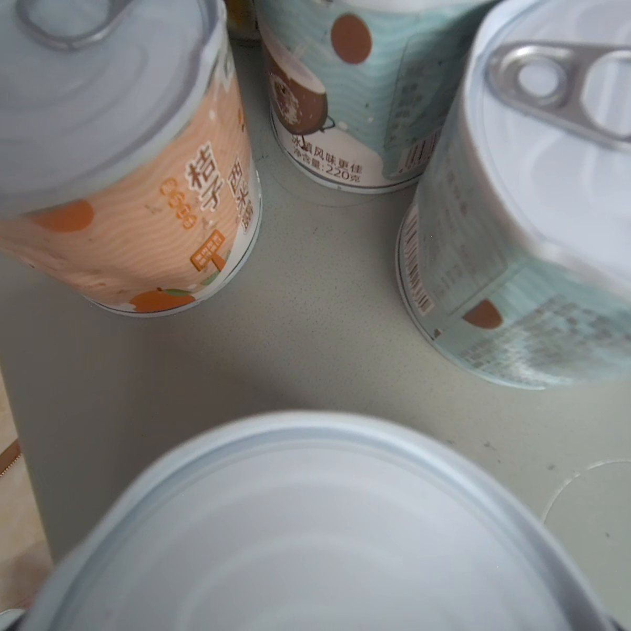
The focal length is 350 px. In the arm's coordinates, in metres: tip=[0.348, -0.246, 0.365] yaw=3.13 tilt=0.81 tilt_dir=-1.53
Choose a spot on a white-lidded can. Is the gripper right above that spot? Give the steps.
White-lidded can: pixel (51, 119)
Where the gripper would land: (305, 500)
Gap right in the image ≈ -0.043 m
Gap up in the image ≈ 0.069 m
Image right, in the arm's axes = (cos(yaw), sin(yaw)) = (cos(3.13), sin(3.13)) = (-1.000, 0.012)
Image up, in the arm's axes = (-sin(yaw), cos(yaw)) = (-0.012, -1.000)
Move = gap right · image right + gap up · image up = -0.043 · (-1.000, 0.012) + 0.069 · (-0.012, -1.000) = (0.042, -0.070) m
Goal = tip + move = (0.348, -0.246) + (0.042, -0.070) = (0.390, -0.316) m
Length of the move = √(0.042² + (-0.070)²) = 0.082 m
Lined up (within 0.02 m)? 0.082 ≥ 0.02, so no
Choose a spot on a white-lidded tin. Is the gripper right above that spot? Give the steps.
White-lidded tin: pixel (602, 248)
Where the gripper would land: (305, 500)
Gap right in the image ≈ 0.050 m
Gap up in the image ≈ 0.041 m
Image right, in the arm's axes = (cos(yaw), sin(yaw)) = (cos(3.13), sin(3.13)) = (-1.000, 0.012)
Image up, in the arm's axes = (-sin(yaw), cos(yaw)) = (-0.012, -1.000)
Move = gap right · image right + gap up · image up = 0.050 · (-1.000, 0.012) + 0.041 · (-0.012, -1.000) = (-0.050, -0.040) m
Goal = tip + move = (0.348, -0.246) + (-0.050, -0.040) = (0.298, -0.286) m
Length of the move = √((-0.050)² + (-0.040)²) = 0.064 m
Lined up (within 0.02 m)? 0.064 ≥ 0.02, so no
